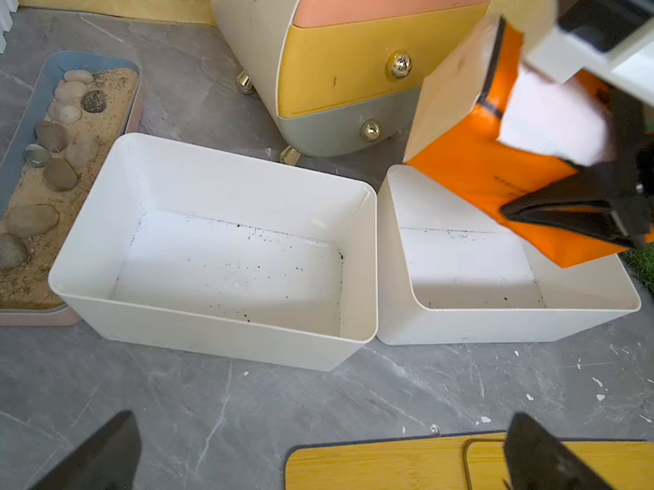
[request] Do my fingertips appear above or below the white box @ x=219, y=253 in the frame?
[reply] below
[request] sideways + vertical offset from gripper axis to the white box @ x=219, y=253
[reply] left: 9.4 centimeters / down: 10.2 centimeters
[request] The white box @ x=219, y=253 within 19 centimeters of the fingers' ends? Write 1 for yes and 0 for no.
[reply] 0
